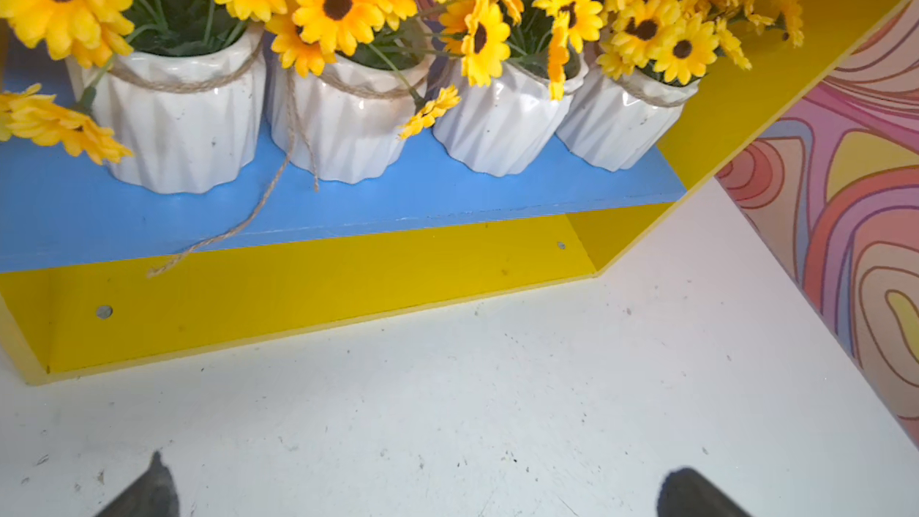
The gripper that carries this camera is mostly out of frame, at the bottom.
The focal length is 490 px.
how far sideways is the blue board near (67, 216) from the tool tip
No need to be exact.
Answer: 0.17 meters to the left
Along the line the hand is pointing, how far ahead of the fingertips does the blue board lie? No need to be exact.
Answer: 0.15 meters
